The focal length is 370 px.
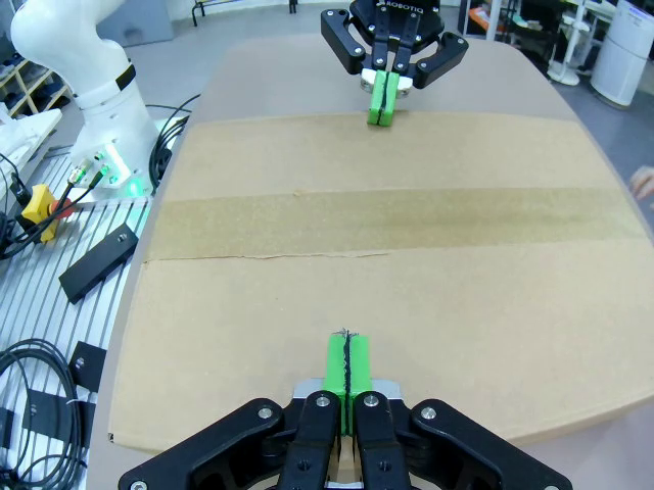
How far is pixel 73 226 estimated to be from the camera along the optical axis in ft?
1.859

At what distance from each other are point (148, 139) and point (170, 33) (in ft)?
9.984

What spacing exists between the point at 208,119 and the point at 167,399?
41.2cm

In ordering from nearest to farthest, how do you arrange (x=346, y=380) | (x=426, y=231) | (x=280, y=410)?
(x=280, y=410)
(x=346, y=380)
(x=426, y=231)

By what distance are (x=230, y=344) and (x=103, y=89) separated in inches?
20.89

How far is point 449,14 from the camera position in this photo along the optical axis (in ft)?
9.884

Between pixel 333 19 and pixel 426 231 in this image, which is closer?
pixel 426 231

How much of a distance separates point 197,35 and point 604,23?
11.575 feet

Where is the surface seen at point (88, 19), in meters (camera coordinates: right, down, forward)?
(-0.340, -0.332, 0.369)

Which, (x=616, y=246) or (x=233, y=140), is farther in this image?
(x=233, y=140)

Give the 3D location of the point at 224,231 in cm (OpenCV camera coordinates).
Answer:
(-5.9, -1.3, 20.7)

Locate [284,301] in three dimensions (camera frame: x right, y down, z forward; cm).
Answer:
(-2.1, 2.4, 18.1)

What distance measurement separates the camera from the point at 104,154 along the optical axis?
1.810 feet

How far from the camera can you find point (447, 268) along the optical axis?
187mm

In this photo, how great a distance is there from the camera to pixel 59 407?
36.4 cm

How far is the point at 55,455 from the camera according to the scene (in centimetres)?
32.8

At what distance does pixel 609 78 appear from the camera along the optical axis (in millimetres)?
2031

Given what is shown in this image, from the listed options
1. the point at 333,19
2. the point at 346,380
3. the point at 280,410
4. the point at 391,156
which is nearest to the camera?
the point at 280,410

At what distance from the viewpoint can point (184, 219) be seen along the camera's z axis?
0.698 ft

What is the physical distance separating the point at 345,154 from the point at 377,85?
0.065m

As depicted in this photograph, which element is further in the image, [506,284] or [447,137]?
[447,137]

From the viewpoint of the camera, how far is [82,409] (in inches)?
14.43

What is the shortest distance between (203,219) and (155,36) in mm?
3632
